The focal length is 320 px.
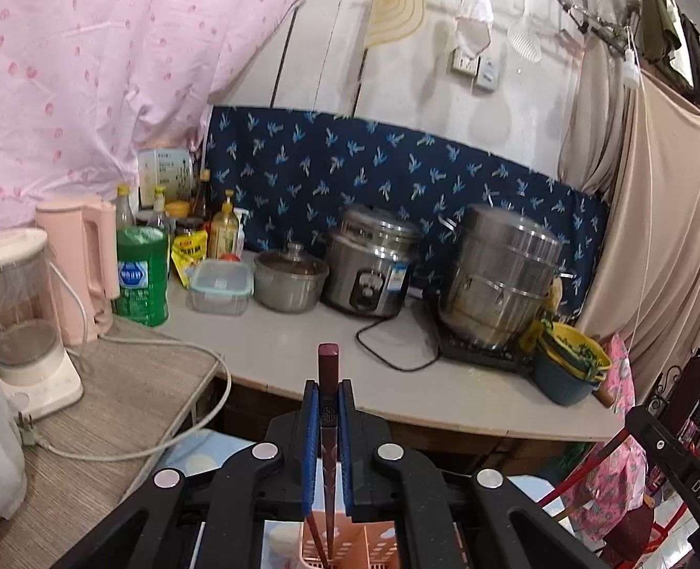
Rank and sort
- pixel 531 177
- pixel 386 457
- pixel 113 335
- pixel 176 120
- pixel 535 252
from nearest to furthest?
pixel 386 457
pixel 113 335
pixel 535 252
pixel 176 120
pixel 531 177

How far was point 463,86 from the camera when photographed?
3.049ft

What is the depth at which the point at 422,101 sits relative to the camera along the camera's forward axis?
0.962m

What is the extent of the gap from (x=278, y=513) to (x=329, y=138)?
3.299ft

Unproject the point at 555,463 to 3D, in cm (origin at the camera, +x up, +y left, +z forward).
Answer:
(-55.8, -68.3, 75.8)

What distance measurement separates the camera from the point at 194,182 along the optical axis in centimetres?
96.6

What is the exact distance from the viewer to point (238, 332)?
2.092 ft

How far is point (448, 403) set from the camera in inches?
23.01

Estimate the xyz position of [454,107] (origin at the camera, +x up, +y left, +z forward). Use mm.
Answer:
(622, -375, 961)

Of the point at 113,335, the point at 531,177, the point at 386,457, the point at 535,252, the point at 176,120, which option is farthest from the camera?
the point at 531,177

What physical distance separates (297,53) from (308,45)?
5.1cm

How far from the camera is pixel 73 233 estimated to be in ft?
1.134

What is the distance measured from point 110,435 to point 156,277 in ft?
1.073

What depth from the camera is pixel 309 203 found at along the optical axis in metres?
1.022

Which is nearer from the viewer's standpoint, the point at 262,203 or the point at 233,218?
the point at 233,218

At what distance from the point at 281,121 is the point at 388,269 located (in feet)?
1.926

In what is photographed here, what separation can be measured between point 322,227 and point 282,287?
1.221 ft

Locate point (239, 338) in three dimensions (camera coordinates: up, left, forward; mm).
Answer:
(-109, 224, 616)

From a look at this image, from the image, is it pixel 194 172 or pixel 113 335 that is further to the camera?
pixel 194 172

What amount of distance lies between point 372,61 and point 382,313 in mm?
857

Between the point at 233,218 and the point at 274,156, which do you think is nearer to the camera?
the point at 233,218

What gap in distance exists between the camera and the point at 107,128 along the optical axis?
48.4cm

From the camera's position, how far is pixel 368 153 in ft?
3.059
